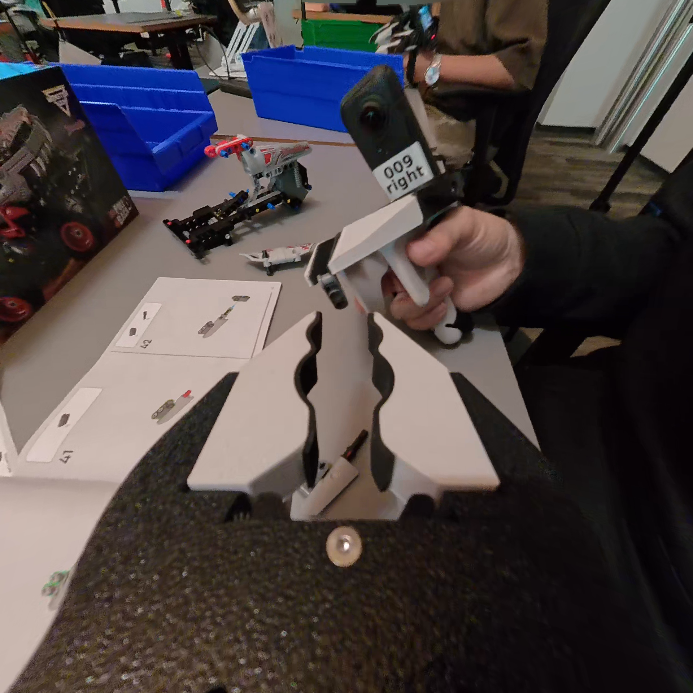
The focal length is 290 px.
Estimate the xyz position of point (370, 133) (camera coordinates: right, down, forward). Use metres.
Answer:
(0.018, -0.159, 0.217)

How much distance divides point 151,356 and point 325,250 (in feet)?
0.597

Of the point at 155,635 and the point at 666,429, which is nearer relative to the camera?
the point at 155,635

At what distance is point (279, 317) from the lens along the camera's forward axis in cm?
26.9

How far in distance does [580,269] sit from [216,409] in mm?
277

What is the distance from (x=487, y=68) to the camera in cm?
77.1

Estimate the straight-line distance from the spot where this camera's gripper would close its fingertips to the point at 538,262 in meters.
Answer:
0.176

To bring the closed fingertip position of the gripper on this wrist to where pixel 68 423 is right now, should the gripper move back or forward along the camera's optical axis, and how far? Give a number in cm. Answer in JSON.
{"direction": "forward", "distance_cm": 4.2}

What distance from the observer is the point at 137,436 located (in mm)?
191

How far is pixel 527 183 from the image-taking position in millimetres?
2242

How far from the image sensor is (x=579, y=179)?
2.319m

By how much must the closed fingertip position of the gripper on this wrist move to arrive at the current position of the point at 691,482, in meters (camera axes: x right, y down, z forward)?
(0.188, 0.089, 0.006)

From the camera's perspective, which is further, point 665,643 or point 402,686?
point 665,643

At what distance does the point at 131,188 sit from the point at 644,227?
59.1cm

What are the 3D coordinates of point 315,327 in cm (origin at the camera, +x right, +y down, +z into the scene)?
(-1.3, -0.8, 12.5)

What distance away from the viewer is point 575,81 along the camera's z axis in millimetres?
2700

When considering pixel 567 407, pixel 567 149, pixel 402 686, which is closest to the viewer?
pixel 402 686

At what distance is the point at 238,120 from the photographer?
64.4 cm

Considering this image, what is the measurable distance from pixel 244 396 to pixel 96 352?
0.756 ft

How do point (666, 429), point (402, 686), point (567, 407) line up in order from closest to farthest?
point (402, 686), point (666, 429), point (567, 407)

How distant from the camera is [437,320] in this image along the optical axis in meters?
0.223

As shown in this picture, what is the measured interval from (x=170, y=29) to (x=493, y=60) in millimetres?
3376

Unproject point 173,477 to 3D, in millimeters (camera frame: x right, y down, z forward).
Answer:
(-38, 29, 65)

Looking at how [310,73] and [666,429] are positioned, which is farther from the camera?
[310,73]

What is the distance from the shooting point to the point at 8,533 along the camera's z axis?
0.141 m

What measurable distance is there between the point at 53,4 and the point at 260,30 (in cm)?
356.6

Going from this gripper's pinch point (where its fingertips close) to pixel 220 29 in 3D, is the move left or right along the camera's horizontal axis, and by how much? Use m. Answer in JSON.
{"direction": "left", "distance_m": 1.361}
